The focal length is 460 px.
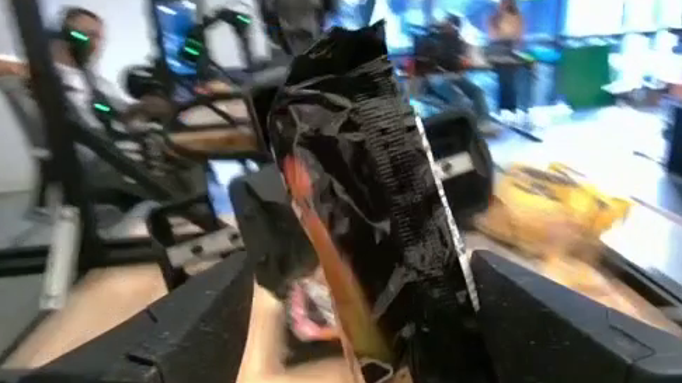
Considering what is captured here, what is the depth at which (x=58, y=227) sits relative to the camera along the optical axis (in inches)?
26.11

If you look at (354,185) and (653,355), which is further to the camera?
(354,185)

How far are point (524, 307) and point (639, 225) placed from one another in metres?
3.093

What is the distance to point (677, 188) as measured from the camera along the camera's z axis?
3.191 m

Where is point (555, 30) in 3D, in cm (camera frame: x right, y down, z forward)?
(200.9, -151.6, 437.4)

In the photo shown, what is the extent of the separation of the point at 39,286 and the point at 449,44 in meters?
4.296

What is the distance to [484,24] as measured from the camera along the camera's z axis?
4.353m

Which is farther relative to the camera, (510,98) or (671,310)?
(510,98)

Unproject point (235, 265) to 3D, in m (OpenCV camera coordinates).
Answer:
(-0.023, 0.016, 0.097)

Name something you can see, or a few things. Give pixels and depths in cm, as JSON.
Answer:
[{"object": "packet", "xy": [366, 187], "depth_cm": 11.3}]

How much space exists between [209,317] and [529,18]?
489.8 cm

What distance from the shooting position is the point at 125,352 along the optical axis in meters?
0.061

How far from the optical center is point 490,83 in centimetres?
446.7

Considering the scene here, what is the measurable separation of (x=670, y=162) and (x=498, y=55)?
1.759 metres

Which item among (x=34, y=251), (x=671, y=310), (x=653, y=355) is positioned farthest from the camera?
(x=34, y=251)

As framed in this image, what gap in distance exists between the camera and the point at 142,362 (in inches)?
2.32

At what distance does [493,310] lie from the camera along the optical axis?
0.095 meters

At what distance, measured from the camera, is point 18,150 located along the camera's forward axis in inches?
139.55
